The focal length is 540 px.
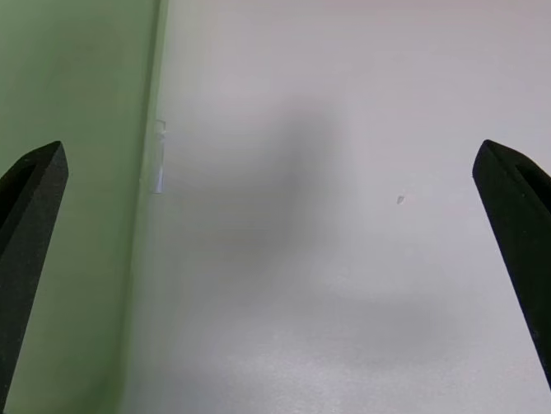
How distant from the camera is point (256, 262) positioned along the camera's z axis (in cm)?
21.9

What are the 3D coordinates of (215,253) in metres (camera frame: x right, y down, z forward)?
(-0.025, 0.019, 0.217)

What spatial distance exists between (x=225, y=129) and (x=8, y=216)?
143mm

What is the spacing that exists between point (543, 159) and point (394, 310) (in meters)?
0.092

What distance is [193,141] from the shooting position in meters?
0.221

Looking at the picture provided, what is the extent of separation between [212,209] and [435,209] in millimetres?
92

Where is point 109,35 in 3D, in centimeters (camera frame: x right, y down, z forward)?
(-7.1, -7.4, 22.0)

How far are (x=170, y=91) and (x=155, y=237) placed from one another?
0.202 ft

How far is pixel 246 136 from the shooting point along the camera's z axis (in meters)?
0.224

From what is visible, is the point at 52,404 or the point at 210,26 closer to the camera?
the point at 52,404

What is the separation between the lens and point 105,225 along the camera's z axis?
0.696ft

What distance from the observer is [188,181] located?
0.718 ft

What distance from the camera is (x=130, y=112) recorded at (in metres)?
0.218

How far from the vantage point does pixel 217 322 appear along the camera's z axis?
21.4cm

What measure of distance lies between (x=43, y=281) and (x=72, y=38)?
10.3cm

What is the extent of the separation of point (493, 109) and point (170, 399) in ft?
0.593

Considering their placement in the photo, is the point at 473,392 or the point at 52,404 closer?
the point at 52,404

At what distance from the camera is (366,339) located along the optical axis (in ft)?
0.724

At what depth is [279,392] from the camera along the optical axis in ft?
0.703

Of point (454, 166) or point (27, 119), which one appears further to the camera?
point (454, 166)

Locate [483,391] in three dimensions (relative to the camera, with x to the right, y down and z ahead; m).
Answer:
(0.081, 0.073, 0.224)
